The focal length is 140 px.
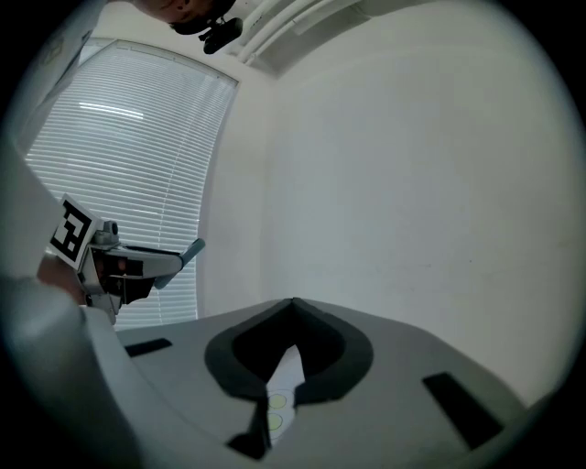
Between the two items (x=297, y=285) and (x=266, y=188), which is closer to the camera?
(x=297, y=285)

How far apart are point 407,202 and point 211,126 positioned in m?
0.914

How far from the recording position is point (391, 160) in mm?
307

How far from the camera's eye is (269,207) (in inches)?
26.36

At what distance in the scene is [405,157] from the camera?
0.921 ft

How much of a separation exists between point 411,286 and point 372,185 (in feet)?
0.914

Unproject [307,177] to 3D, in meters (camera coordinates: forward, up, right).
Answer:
(0.518, 0.217, 0.052)

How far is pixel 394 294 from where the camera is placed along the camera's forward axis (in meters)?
0.278

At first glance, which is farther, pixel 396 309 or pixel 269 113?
pixel 269 113

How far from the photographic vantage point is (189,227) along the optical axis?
48.9 centimetres

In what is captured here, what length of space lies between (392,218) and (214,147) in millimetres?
806

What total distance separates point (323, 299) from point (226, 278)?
0.424 metres

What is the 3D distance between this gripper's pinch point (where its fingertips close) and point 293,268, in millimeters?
424

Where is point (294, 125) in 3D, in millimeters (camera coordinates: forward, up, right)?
(611, 551, 3)

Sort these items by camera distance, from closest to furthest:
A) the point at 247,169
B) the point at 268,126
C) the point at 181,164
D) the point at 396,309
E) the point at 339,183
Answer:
1. the point at 396,309
2. the point at 339,183
3. the point at 181,164
4. the point at 247,169
5. the point at 268,126

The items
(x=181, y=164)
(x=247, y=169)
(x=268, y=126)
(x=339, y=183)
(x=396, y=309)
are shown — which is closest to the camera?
(x=396, y=309)

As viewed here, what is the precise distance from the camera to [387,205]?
0.313 meters

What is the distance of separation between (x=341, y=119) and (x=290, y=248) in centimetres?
54.2

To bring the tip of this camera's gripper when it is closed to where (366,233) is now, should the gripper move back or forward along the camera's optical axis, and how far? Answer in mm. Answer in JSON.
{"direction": "forward", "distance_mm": 241}

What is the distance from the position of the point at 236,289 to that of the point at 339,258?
18.99 inches

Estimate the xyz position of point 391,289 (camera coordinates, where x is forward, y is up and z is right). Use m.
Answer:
(0.285, -0.139, 0.240)

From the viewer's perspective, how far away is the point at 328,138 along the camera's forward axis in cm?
46.2

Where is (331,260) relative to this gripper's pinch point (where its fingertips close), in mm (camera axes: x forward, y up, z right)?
(306, -33, 124)

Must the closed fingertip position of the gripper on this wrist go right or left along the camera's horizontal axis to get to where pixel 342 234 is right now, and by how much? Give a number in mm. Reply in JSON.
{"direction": "right", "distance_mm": 152}

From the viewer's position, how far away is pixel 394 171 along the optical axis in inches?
11.93

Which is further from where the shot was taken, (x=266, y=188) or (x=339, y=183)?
(x=266, y=188)

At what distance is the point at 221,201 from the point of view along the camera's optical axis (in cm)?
58.8
